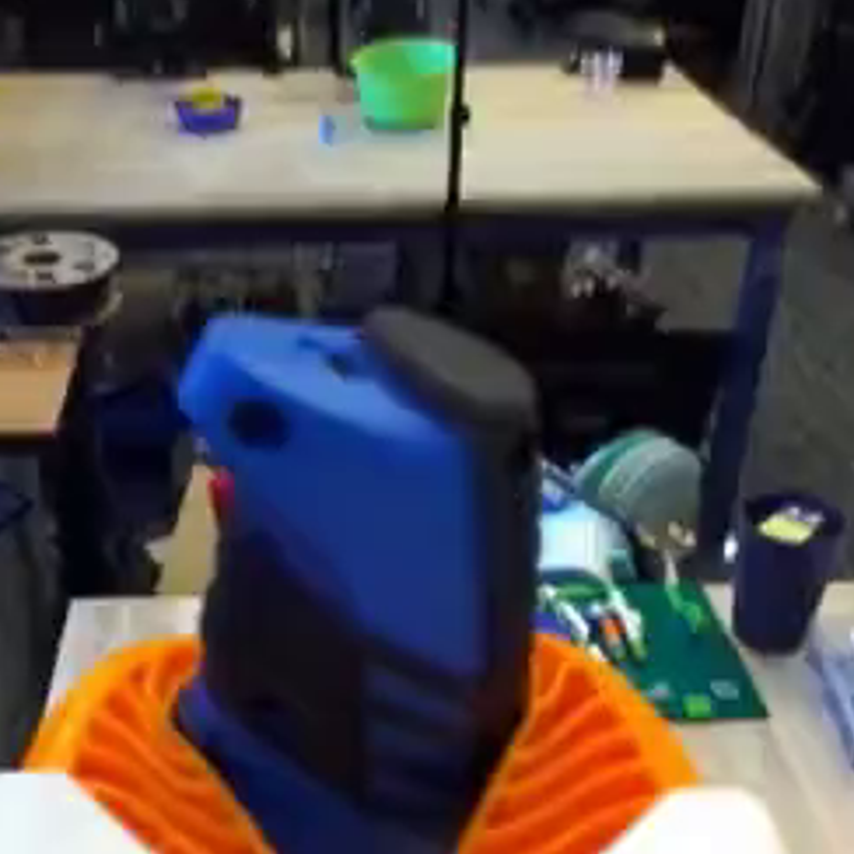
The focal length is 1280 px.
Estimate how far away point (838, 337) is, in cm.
347.7
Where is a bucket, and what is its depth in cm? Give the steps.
Pixel: (400, 68)
Opposite edges: (358, 84), (449, 84)
Apparent span = 449 − 358 = 91 px
True span ≈ 17.5 cm
Depth = focal length × true span ÷ apparent span = 1280 × 17.5 ÷ 91 = 246.2 cm
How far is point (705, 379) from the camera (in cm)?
230.2
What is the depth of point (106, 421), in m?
2.90
